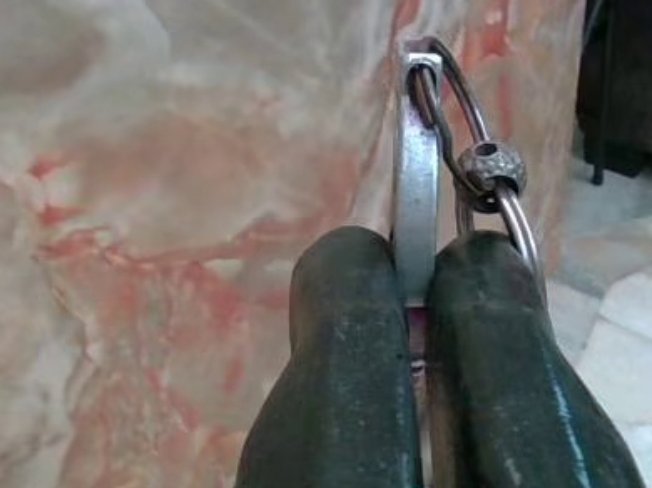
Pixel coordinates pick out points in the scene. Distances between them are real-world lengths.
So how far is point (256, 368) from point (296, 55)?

Approximately 21.0 cm.

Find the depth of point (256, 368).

It's roughly 46.8 cm from the lens.

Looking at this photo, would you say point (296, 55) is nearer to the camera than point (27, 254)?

no

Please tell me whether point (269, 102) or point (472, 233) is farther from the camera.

Point (269, 102) lies farther out.

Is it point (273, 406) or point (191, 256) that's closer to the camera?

Point (273, 406) sits closer.

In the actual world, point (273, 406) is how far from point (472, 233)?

roughly 4.3 cm

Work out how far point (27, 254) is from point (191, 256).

Just about 9.5 cm.

